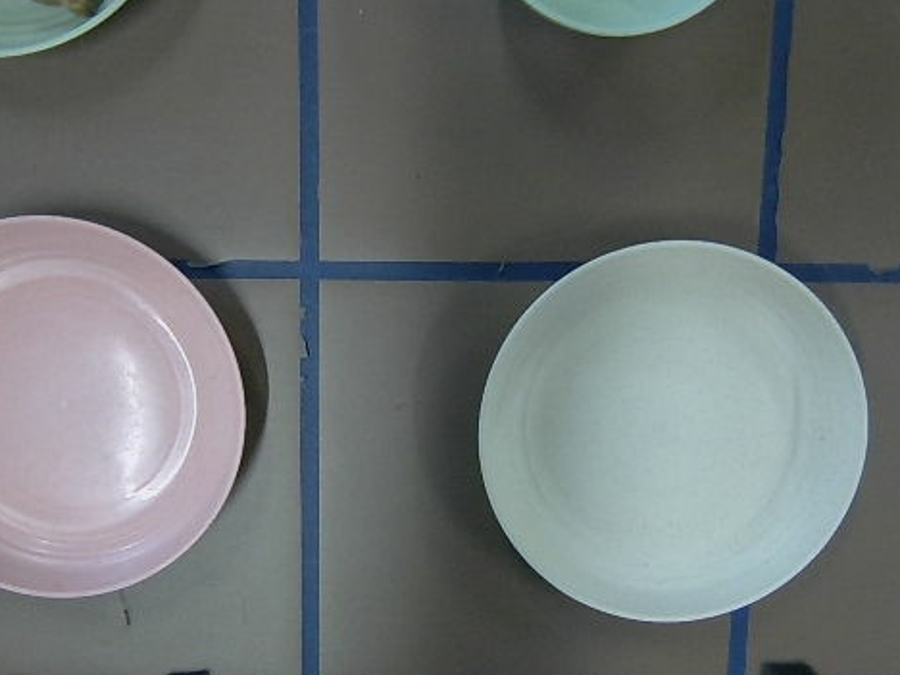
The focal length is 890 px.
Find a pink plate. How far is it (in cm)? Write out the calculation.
Position in the image: (52, 400)
Opposite edges: (51, 216), (51, 597)
Apparent size = 597 − 216 = 381 px
Physical size ≈ 21.0 cm
Distance from the camera = focal length × physical size / apparent size = 890 × 21.0 / 381 = 49.1 cm
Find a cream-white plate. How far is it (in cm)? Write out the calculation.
Position in the image: (672, 431)
Opposite edges: (535, 569), (812, 292)
Apparent size = √((812 − 535)² + (569 − 292)²) = 392 px
Physical size ≈ 20.2 cm
Distance from the camera = focal length × physical size / apparent size = 890 × 20.2 / 392 = 45.9 cm
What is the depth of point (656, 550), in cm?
49.2
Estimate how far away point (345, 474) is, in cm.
49.5
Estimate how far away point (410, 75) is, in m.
0.464
